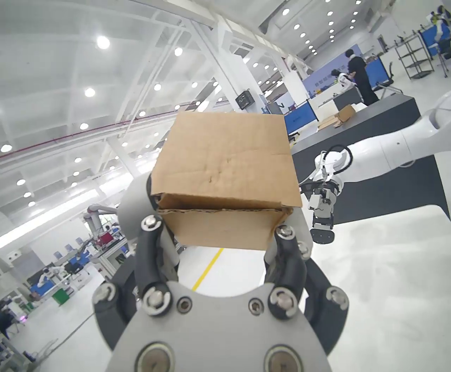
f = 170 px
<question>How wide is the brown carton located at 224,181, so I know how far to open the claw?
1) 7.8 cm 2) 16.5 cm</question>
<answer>1) 7.8 cm</answer>
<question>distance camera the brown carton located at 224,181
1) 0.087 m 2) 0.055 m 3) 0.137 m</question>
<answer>1) 0.087 m</answer>
